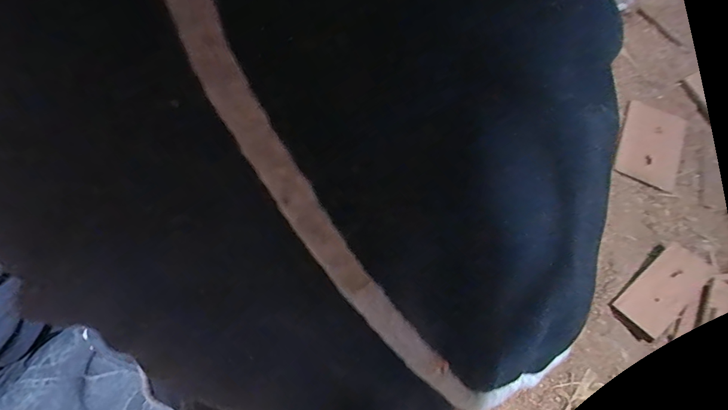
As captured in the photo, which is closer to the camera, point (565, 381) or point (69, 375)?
point (69, 375)

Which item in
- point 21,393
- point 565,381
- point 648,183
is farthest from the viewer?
point 648,183

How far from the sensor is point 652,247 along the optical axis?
512mm

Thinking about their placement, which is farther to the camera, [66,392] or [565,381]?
[565,381]

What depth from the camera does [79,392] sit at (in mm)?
312

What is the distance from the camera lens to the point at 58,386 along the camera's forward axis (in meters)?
0.309

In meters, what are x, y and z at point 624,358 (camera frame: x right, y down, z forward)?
(0.287, 0.170, 0.458)

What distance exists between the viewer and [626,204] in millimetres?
538

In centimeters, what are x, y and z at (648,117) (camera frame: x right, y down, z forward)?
(39.0, -12.0, 57.0)

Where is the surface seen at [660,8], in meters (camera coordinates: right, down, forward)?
(0.452, -0.301, 0.634)

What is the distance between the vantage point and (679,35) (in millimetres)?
598

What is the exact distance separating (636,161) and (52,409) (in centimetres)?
67.2

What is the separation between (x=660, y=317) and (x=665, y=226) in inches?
5.38

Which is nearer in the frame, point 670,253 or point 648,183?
point 670,253

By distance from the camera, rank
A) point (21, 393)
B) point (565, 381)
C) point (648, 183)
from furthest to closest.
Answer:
point (648, 183) → point (565, 381) → point (21, 393)

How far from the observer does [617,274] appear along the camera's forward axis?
493 mm

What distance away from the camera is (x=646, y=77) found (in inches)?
23.60

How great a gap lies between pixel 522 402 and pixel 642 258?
0.750 feet

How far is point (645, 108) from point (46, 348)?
2.382ft

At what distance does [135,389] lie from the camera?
0.323 metres

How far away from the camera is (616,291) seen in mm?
481

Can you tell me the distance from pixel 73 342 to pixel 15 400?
0.049 meters
